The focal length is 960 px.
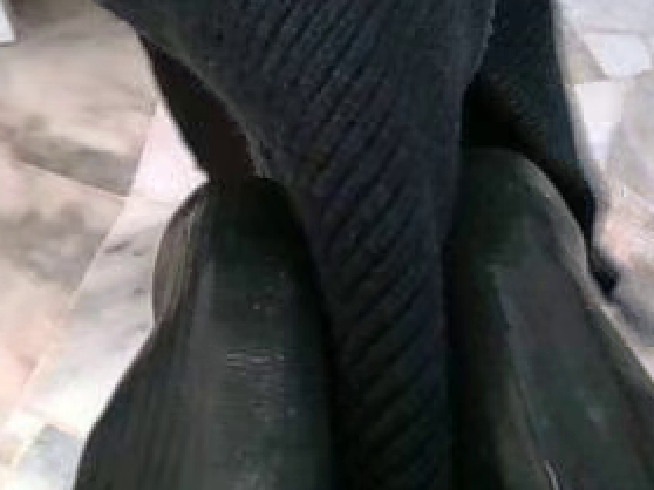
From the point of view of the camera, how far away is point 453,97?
0.071 m

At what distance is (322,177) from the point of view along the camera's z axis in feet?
0.216

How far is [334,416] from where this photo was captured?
0.211ft

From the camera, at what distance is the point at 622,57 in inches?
47.25

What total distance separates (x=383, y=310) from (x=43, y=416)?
3.082ft

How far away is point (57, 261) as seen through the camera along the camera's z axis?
107.6 centimetres

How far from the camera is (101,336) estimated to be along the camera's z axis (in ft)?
3.280

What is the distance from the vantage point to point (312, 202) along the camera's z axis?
0.067 metres

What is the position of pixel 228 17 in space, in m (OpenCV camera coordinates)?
(-0.007, -0.016, 0.067)

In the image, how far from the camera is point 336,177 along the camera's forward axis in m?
0.066

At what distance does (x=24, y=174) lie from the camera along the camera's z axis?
3.864ft

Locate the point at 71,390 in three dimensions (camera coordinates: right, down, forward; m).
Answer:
(-0.258, 0.145, 0.962)

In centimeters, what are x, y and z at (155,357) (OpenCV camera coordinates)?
(-1.2, 0.7, 6.4)
